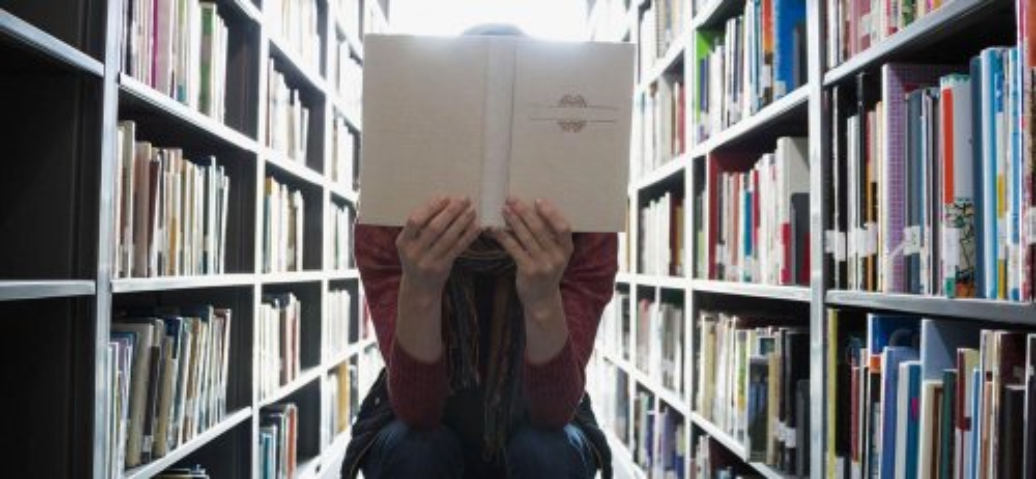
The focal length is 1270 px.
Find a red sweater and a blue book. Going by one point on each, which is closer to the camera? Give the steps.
Red sweater: at (537, 380), depth ≈ 190.1 cm
Blue book: at (1016, 177), depth ≈ 150.8 cm
Compare the depths: 150.8 < 190.1
Closer to the camera: blue book
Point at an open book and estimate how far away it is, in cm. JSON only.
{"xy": [496, 125], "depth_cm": 176.4}
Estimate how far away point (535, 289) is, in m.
1.842
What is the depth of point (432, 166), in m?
1.775
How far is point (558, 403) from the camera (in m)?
1.919
